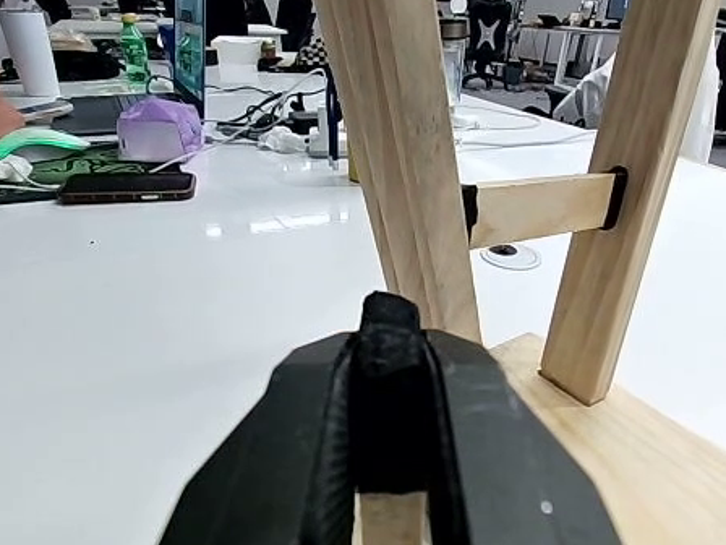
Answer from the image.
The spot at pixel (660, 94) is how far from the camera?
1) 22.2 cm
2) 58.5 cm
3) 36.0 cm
1

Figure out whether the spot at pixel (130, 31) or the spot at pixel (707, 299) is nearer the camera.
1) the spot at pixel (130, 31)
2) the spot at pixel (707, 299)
2

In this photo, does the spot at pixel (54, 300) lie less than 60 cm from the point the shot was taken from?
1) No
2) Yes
2

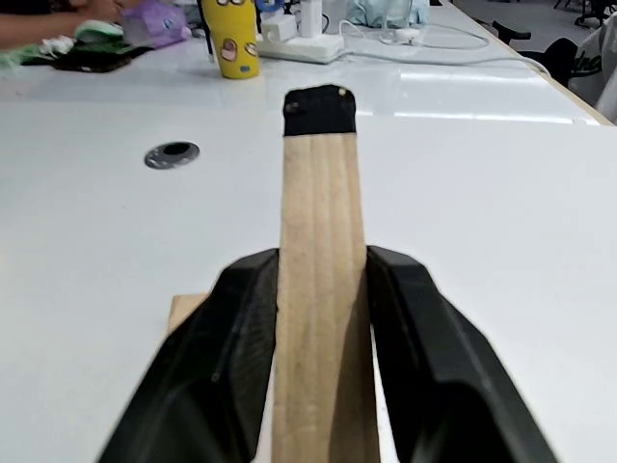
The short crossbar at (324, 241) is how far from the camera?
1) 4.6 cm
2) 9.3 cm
2

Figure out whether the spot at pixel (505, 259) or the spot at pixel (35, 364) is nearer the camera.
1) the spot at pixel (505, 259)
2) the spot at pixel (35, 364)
2

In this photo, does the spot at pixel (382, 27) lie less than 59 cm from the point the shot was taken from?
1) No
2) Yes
1

